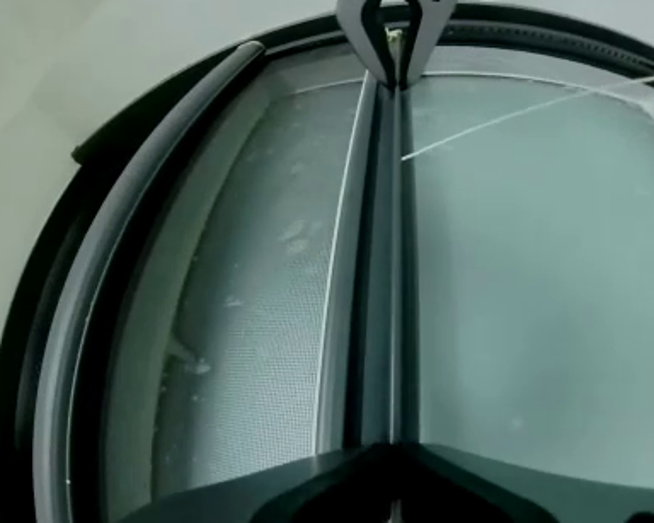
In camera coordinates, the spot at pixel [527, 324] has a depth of fourteen centimetres.
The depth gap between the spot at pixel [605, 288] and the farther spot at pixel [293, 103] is thirty-one centimetres.
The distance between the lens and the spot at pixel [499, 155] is twenty-four centimetres.
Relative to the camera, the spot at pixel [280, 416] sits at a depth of seventeen centimetres.
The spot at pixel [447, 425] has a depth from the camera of thirteen centimetres.
